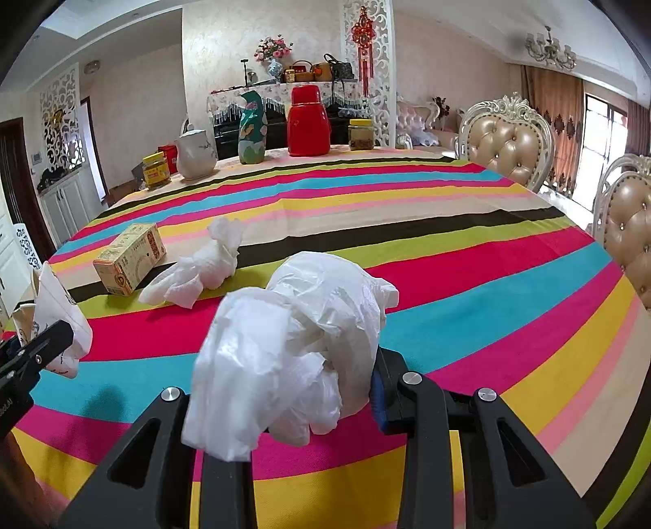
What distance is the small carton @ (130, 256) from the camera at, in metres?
The small carton @ (130, 256) appears at a camera distance of 0.236 m.
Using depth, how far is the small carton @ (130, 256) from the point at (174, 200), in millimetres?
The Euclidean distance from the small carton @ (130, 256) to the point at (174, 200) measures 322 mm.
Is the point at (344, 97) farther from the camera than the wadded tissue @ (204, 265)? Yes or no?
yes
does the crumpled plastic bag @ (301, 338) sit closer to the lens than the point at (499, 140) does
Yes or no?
yes
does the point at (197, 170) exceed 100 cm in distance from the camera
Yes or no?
no
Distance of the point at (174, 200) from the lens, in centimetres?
The camera sees the point at (174, 200) at a depth of 49.6 cm.
